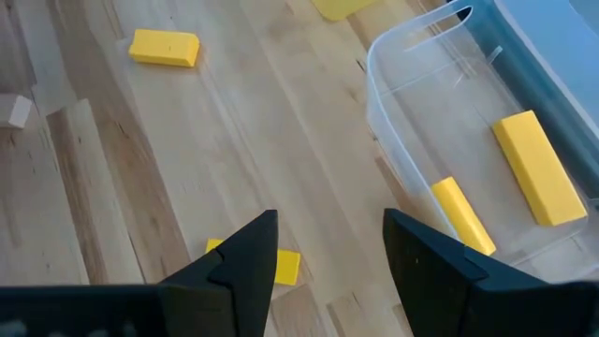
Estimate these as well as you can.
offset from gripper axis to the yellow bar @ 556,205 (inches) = 7 to the right / 2 down
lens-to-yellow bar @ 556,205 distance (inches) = 9
